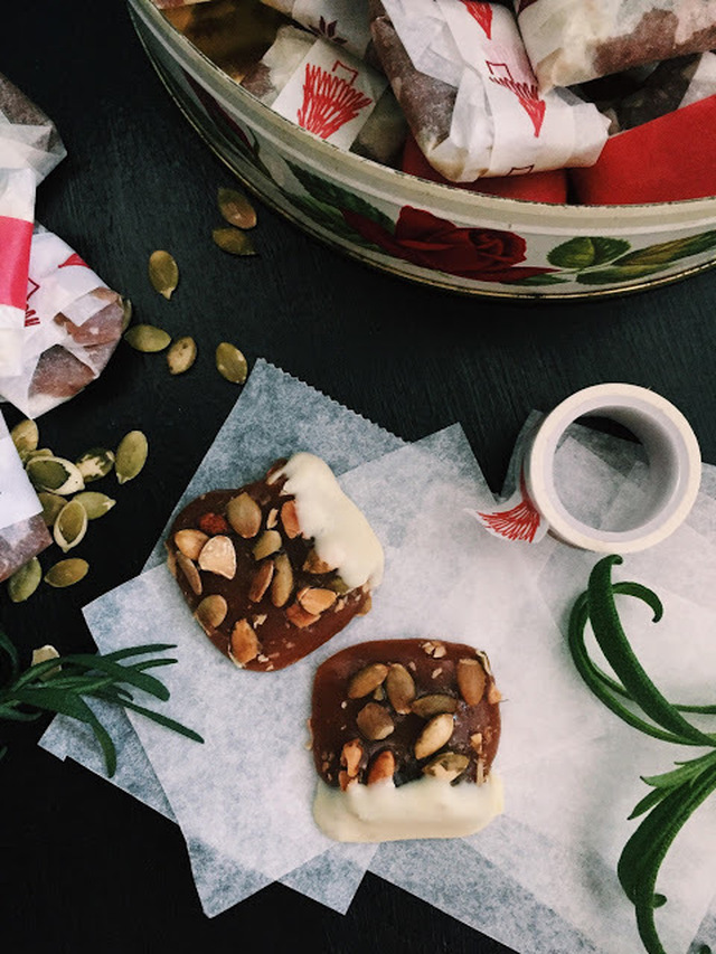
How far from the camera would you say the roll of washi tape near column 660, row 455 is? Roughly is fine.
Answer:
38 cm
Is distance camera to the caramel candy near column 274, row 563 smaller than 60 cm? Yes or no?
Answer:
yes
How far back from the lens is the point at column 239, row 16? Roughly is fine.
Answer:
35 cm
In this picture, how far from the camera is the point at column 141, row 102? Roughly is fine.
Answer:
40 cm
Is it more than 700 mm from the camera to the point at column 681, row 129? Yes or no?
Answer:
no
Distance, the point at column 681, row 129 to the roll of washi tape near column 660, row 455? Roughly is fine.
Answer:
9 cm
